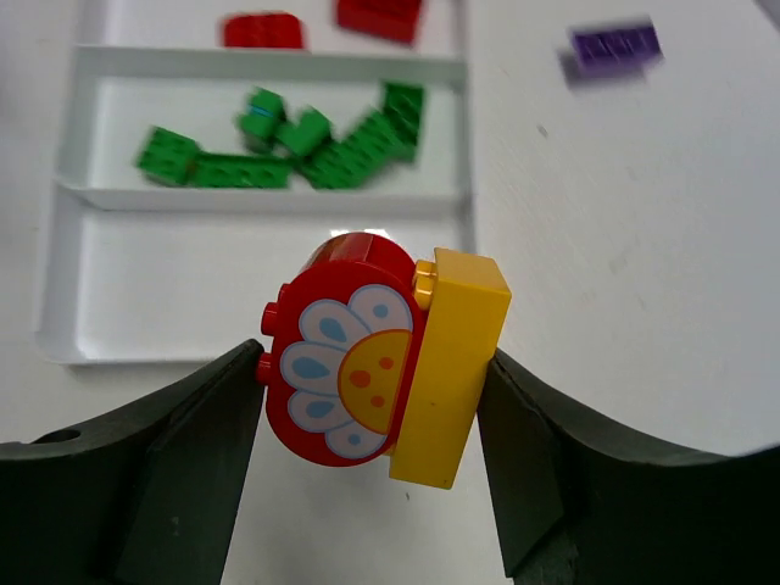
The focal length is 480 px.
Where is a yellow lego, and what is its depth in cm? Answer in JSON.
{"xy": [461, 289], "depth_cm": 11.8}
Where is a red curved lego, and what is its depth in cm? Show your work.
Pixel: (336, 371)
Opposite edges: (311, 460), (364, 232)
Size in the image = sqrt((364 - 311)^2 + (460 - 232)^2) = 234 px
Real size: about 6.6 cm
Distance = focal length * real size / size in the image = 480 * 6.6 / 234 = 13.5 cm
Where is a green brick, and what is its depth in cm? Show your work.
Pixel: (221, 171)
Opposite edges: (197, 170), (289, 173)
Size in the image = sqrt((289 - 197)^2 + (173 - 170)^2) = 92 px
Real size: about 6.3 cm
Distance = focal length * real size / size in the image = 480 * 6.3 / 92 = 32.9 cm
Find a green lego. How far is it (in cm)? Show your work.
Pixel: (166, 159)
Opposite edges: (144, 148), (192, 168)
Size in the image = sqrt((192 - 144)^2 + (168 - 148)^2) = 52 px
Real size: about 3.5 cm
Distance = focal length * real size / size in the image = 480 * 3.5 / 52 = 32.3 cm
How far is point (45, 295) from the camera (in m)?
0.29
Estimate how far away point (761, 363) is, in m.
0.34
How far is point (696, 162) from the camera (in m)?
0.36
